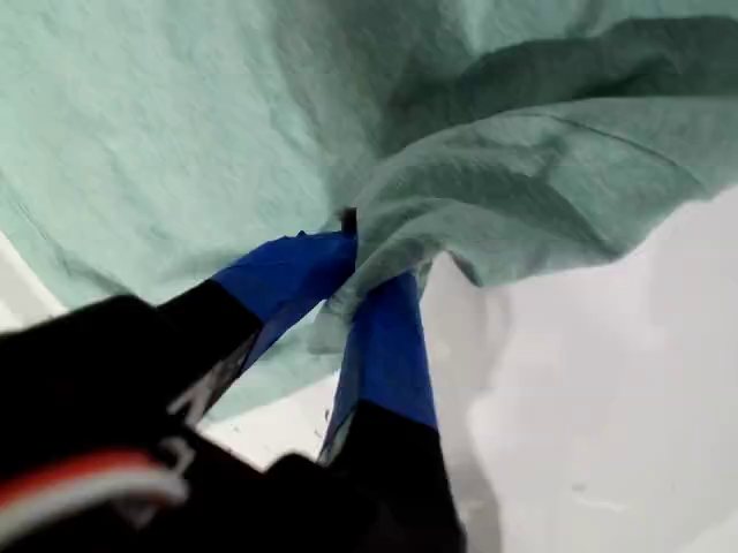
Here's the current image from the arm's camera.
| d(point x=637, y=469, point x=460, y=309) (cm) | 12.0 |
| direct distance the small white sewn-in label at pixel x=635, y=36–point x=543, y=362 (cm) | Not visible. |
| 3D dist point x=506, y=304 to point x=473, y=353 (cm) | 3.3 |
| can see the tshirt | Yes. |
